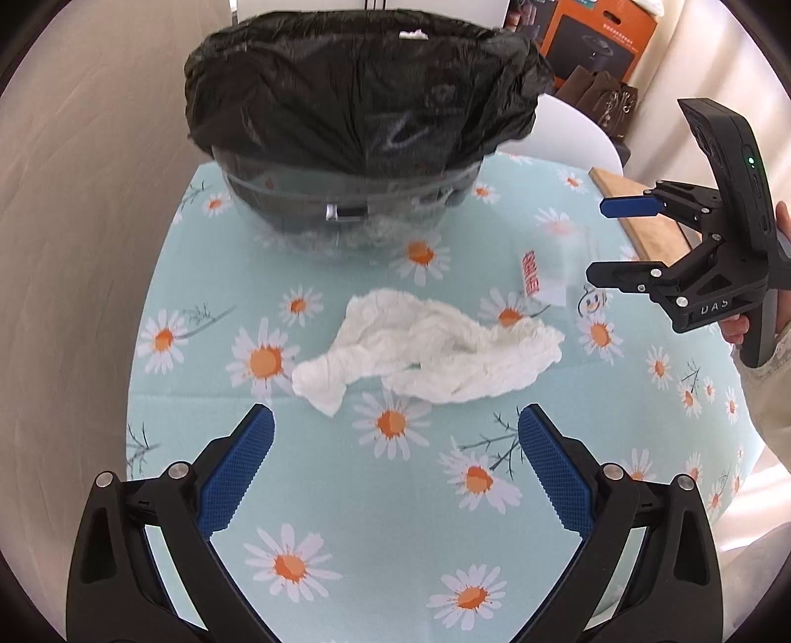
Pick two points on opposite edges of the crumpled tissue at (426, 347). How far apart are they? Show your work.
Real size ~ 7.3 cm
Endpoints: (422, 300), (432, 404)
Size in pixels = sqrt((432 - 422)**2 + (404 - 300)**2) = 104 px
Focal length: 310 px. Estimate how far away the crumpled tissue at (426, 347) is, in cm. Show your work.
Depth = focal length * real size / size in pixels = 310 * 7.3 / 104 = 21.8 cm
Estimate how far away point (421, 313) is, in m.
0.22
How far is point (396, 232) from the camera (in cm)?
21.1
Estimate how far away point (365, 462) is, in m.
0.19
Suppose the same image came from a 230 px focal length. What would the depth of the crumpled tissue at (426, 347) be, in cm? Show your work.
Depth = focal length * real size / size in pixels = 230 * 7.3 / 104 = 16.1 cm
